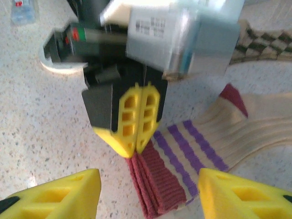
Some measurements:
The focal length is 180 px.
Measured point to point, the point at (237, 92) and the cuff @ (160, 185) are 6.9 inches apart.
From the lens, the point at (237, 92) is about 9.9 inches away.
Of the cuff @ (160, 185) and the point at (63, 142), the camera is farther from the point at (63, 142).
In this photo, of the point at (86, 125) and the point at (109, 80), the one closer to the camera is the point at (109, 80).
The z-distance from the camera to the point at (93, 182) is 3.2 inches.
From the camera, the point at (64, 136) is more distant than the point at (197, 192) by 1.7 inches.
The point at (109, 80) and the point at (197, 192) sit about 5.4 inches from each other.
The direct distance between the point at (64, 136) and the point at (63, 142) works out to 0.3 inches.
